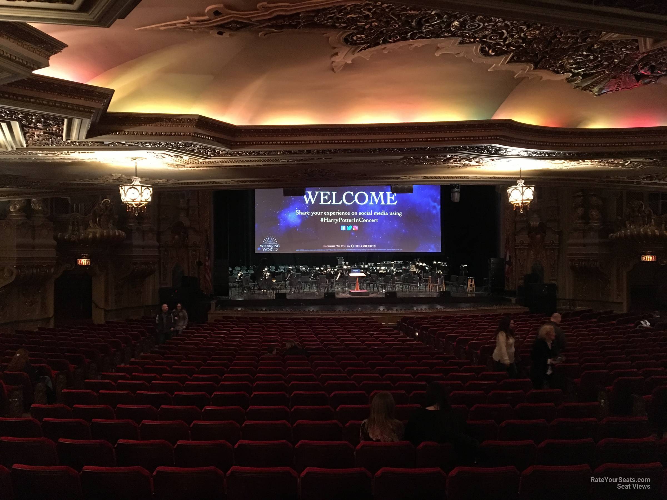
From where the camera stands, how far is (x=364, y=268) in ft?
75.7

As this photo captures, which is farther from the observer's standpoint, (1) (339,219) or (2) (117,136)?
(1) (339,219)

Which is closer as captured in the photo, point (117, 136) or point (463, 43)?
point (463, 43)

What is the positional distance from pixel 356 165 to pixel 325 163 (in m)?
0.73

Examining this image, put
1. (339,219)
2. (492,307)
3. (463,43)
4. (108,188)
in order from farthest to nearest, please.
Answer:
1. (339,219)
2. (492,307)
3. (108,188)
4. (463,43)

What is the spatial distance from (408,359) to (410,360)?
0.45ft

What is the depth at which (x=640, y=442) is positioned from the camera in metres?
3.81

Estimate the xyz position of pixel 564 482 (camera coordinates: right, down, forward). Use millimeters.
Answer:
(1466, 1480, 3188)

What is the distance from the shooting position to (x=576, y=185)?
12.2 meters

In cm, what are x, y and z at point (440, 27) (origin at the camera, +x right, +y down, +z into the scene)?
(104, -217, 489)

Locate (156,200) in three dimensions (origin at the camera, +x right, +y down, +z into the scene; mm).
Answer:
(-6864, -1906, 19484)

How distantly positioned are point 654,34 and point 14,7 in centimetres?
383

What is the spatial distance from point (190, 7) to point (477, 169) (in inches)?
295

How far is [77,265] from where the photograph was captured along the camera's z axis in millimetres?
15961

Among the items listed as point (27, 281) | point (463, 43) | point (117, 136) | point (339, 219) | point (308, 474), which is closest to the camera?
point (308, 474)

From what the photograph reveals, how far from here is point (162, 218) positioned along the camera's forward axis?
1981cm

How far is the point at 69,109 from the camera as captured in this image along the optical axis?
18.2 feet

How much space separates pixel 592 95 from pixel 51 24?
6.77 m

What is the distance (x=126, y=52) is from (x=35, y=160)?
13.0ft

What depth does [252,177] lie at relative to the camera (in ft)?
35.7

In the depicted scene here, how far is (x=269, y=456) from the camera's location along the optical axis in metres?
3.84

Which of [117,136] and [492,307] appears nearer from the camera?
[117,136]

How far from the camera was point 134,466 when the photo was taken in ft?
11.4
